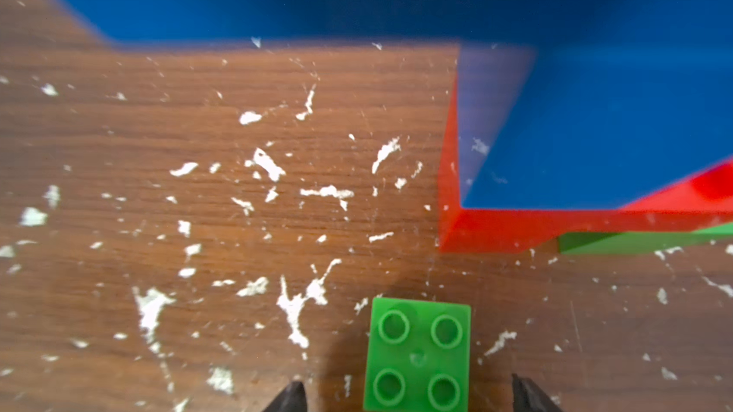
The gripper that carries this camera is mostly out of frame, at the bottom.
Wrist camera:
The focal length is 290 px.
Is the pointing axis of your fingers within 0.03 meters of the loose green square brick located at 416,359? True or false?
True
